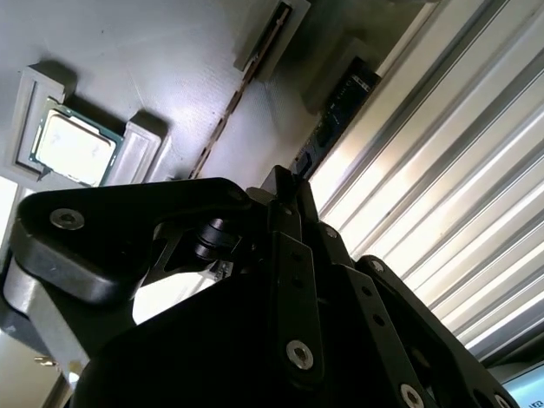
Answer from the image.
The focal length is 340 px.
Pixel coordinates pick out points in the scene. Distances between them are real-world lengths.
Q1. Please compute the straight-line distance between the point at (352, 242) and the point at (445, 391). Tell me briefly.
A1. Around 145 millimeters, point to point.

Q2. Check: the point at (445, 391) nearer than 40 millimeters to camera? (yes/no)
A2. no

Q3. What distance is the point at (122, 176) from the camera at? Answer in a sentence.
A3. The camera is 177 millimeters from the point at (122, 176).

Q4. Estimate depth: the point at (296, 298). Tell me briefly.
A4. About 76 millimeters from the camera.

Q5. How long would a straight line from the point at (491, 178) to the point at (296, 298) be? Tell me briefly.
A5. About 177 millimeters.

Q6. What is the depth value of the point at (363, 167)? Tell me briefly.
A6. Roughly 194 millimeters.

